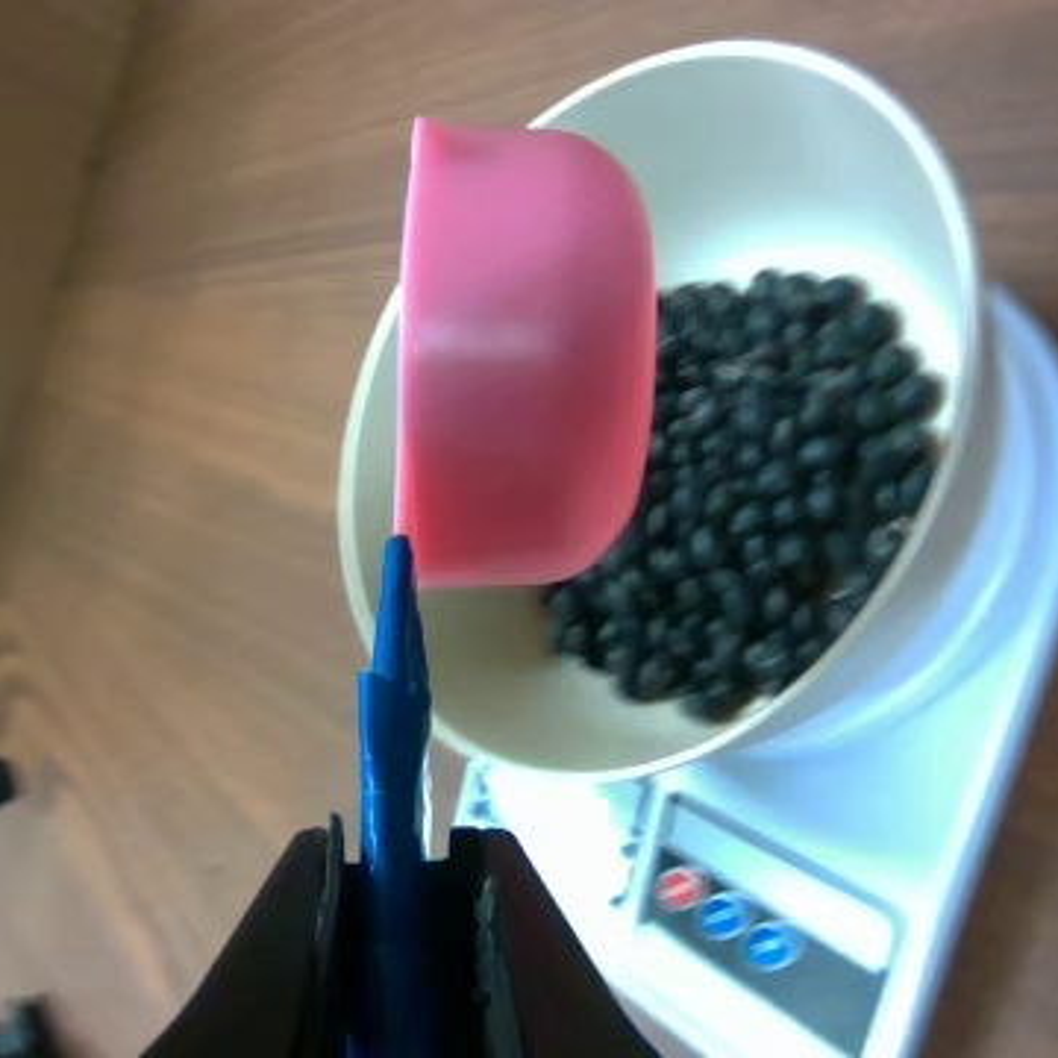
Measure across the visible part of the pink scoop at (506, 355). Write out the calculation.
Actual size ≈ 3.6 cm
Opposite edges: (402, 351), (655, 361)
Size in pixels = √((655 - 402)² + (361 - 351)²) = 253 px
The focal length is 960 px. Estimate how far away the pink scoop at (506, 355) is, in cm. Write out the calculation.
Distance from the camera = focal length · actual size / size in pixels = 960 · 3.6 / 253 = 13.7 cm
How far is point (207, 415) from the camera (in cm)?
58.0
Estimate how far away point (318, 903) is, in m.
0.075
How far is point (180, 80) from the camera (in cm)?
73.7
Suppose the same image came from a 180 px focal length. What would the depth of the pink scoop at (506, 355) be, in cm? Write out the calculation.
Distance from the camera = focal length · actual size / size in pixels = 180 · 3.6 / 253 = 2.6 cm
